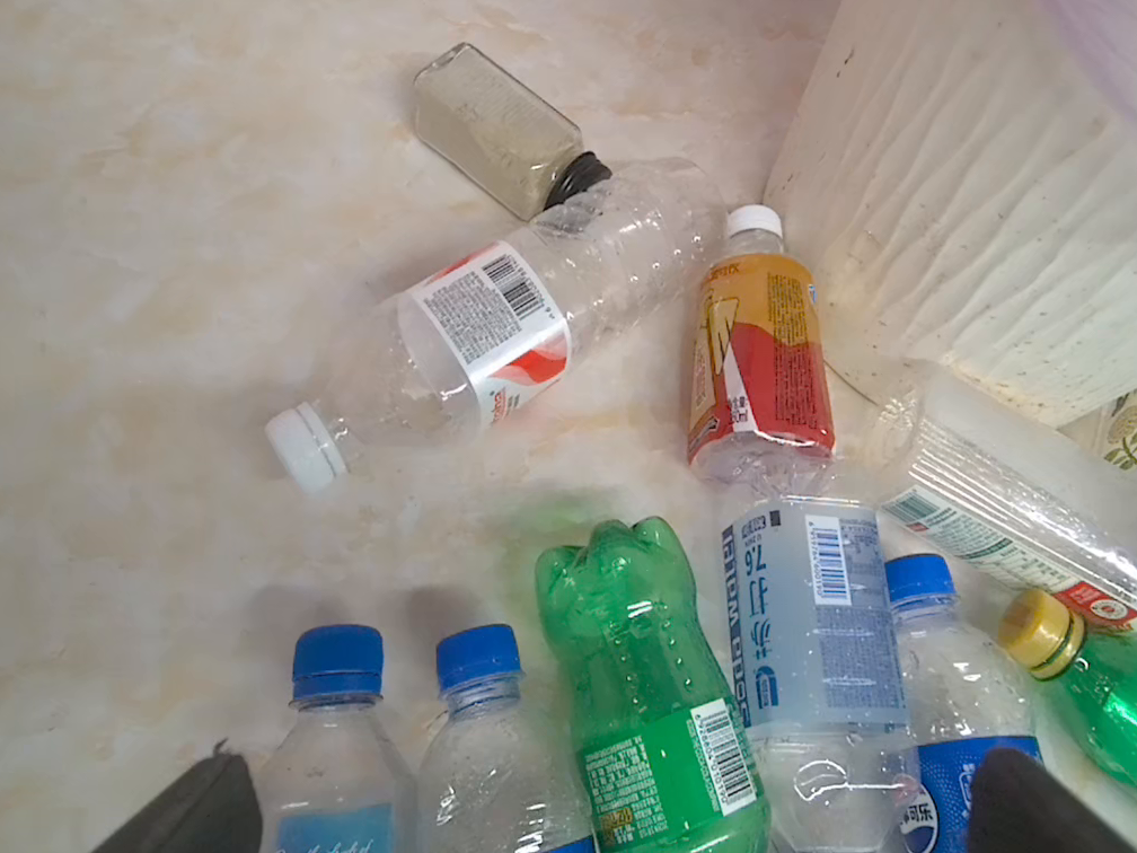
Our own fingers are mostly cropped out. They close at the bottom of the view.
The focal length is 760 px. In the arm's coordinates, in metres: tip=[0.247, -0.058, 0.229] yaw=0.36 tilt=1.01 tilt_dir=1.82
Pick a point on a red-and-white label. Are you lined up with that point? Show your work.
Red-and-white label: pixel (491, 309)
Spot straight below the gripper: (513, 831)
Error right in the picture ≈ -0.018 m
Error up in the picture ≈ 0.171 m
Picture right, in the arm's axes = (cos(yaw), sin(yaw)) = (cos(0.36), sin(0.36)) = (0.936, 0.352)
Picture up, in the arm's axes = (-sin(yaw), cos(yaw)) = (-0.352, 0.936)
Move = error right · picture right + error up · picture up = -0.018 · (0.936, 0.352) + 0.171 · (-0.352, 0.936) = (-0.077, 0.154) m
Goal = tip + move = (0.247, -0.058) + (-0.077, 0.154) = (0.170, 0.096) m
Distance to move = √((-0.077)² + 0.154²) = 0.172 m
Lined up (within 0.02 m)? 0.172 ≥ 0.02, so no
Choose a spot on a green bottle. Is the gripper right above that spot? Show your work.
Green bottle: pixel (663, 756)
Spot straight below the gripper: (513, 831)
Error right in the picture ≈ 0.048 m
Error up in the picture ≈ 0.019 m
Picture right, in the arm's axes = (cos(yaw), sin(yaw)) = (cos(0.36), sin(0.36)) = (0.936, 0.352)
Picture up, in the arm's axes = (-sin(yaw), cos(yaw)) = (-0.352, 0.936)
Move = error right · picture right + error up · picture up = 0.048 · (0.936, 0.352) + 0.019 · (-0.352, 0.936) = (0.038, 0.035) m
Goal = tip + move = (0.247, -0.058) + (0.038, 0.035) = (0.285, -0.023) m
Distance to move = √(0.038² + 0.035²) = 0.052 m
Lined up (within 0.02 m)? 0.052 ≥ 0.02, so no
